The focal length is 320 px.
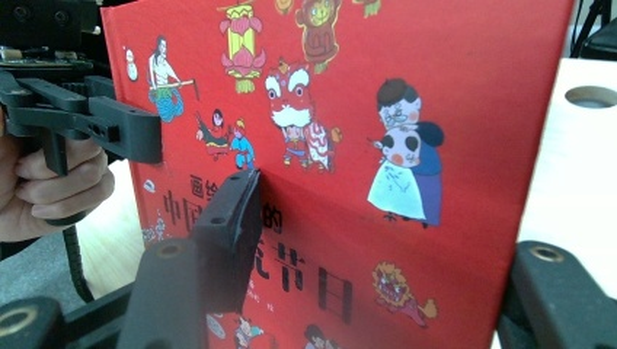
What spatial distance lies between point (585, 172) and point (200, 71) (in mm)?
353

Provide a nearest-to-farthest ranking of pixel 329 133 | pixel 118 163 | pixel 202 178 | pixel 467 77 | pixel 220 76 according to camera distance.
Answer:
pixel 467 77 → pixel 329 133 → pixel 220 76 → pixel 202 178 → pixel 118 163

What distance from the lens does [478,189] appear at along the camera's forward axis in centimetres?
6.6

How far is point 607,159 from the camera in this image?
11.80 inches

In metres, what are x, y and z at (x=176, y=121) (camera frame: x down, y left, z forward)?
(-0.023, 0.057, 0.137)

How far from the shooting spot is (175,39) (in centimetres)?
11.7

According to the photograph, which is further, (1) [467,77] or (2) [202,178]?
(2) [202,178]

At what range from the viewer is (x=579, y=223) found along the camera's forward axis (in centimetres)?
26.2

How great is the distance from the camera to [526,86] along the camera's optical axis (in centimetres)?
5.7

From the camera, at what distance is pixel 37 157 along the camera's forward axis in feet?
0.611

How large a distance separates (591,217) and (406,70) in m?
0.297

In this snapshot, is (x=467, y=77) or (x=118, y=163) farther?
(x=118, y=163)

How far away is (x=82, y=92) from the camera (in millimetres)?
185

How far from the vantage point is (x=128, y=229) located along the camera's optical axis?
401mm

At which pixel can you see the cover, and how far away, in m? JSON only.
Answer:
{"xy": [349, 144], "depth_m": 0.081}

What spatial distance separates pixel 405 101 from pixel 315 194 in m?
0.037

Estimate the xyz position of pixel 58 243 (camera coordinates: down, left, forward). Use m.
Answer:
(0.337, 1.201, 1.514)

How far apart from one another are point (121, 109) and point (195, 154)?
4.1 cm
